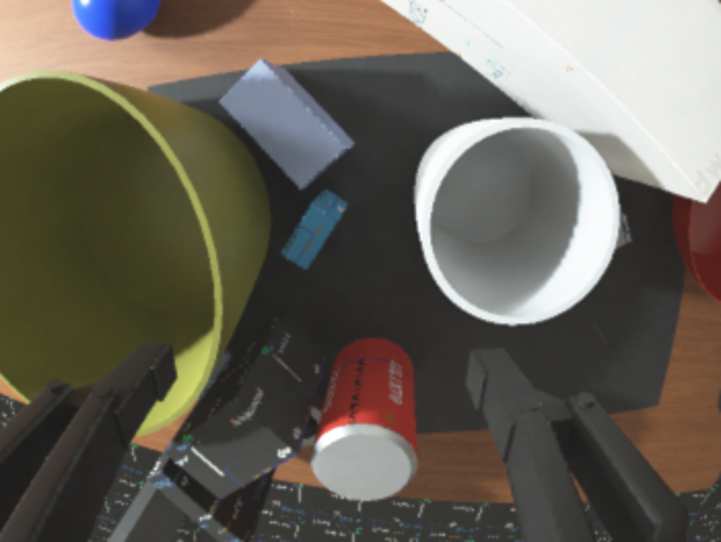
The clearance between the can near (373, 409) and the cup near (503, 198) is 9.0 cm.
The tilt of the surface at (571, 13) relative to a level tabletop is 0°.
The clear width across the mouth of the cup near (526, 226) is 9.1 cm.
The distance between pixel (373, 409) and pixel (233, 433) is 8.6 cm.
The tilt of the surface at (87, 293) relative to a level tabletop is 82°.
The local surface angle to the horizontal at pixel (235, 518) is 89°.
